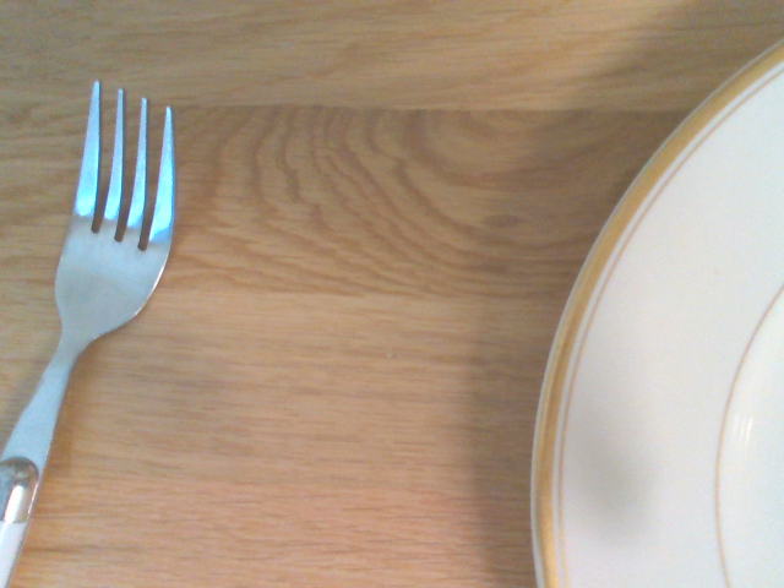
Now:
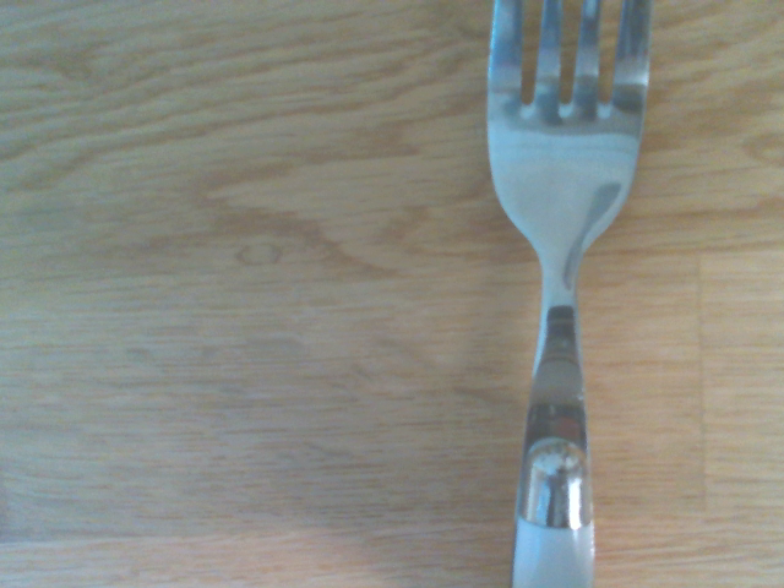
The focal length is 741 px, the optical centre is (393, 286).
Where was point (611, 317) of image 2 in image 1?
[18, 327]
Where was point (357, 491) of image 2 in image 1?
out of view
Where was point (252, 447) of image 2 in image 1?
out of view
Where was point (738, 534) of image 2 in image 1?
[92, 497]
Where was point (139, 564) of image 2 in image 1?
out of view
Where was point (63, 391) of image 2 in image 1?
out of view
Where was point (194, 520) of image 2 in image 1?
out of view
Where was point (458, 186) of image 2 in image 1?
out of view
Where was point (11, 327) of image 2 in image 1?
out of view
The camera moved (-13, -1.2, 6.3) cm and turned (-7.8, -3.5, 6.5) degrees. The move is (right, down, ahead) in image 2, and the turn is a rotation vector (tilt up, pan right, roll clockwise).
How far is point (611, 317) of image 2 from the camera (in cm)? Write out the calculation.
Same point in image 1: (18, 327)
Lens distortion: small
With the camera's turn undone = (18, 327) rotated by (7.8, 3.5, -6.5) degrees = (75, 265)
Disparity in x = 75 - 611 = -536 px
Pixels from centre = 75 - 393 = -318 px
Depth = (focal length × move right - pixels from centre × move ahead) / disparity = (741 × (-13) - (-318) × 6.3) / (-536) = (-9633 - (-2003.4)) / (-536) = -7629.6 / (-536) = 14.2 cm
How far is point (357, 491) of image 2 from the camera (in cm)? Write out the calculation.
Same point in image 1: out of view, so can't triangulate
Estimated depth ≈ 15.4 cm
